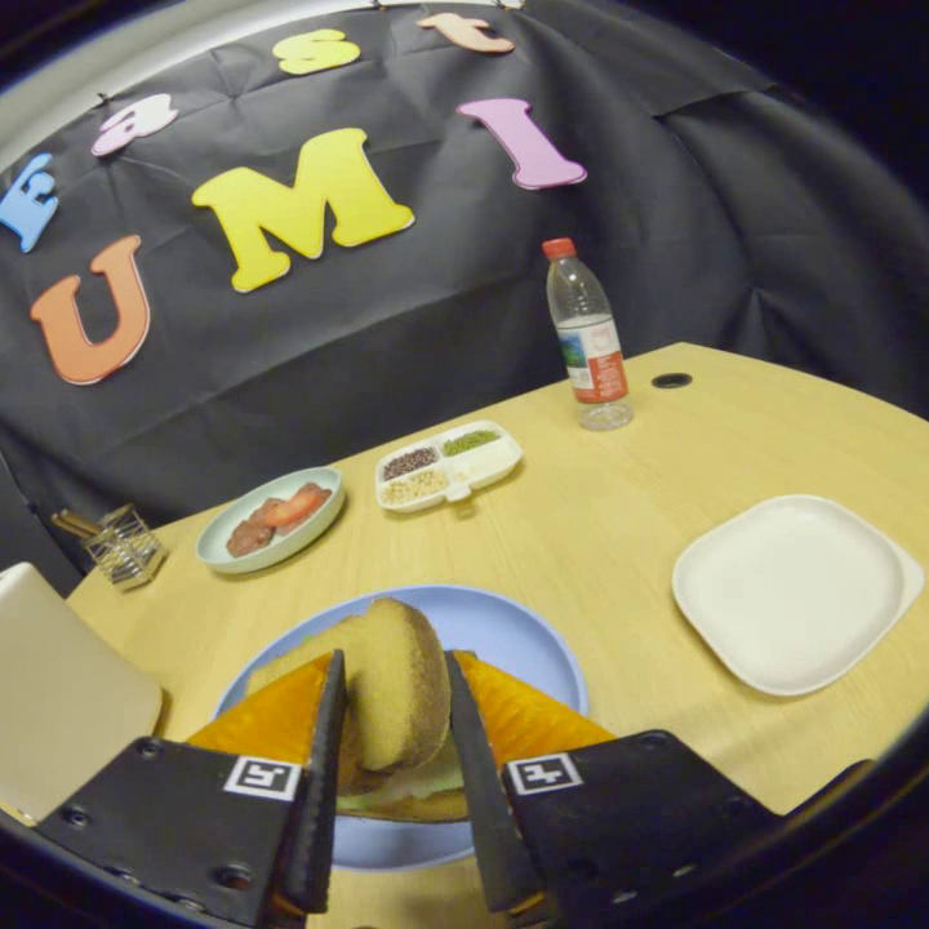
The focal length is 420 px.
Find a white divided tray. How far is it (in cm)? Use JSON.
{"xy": [440, 481], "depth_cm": 42.9}
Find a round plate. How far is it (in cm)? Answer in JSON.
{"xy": [280, 488], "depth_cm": 56.2}
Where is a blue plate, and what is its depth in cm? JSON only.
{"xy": [480, 623], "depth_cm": 21.9}
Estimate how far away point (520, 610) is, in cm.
20.2
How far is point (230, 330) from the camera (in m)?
0.659
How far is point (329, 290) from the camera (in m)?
0.645
